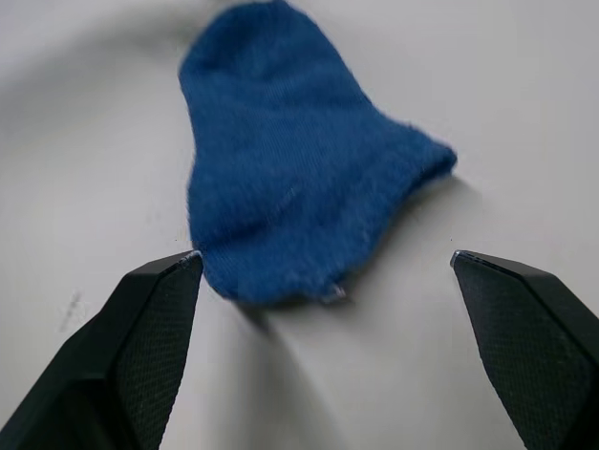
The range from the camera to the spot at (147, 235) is 147 mm.
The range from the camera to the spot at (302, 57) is 164 mm.
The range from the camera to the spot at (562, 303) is 68 mm.
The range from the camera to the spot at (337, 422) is 94 mm.
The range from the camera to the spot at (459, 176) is 124 mm.
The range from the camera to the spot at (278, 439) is 95 mm.
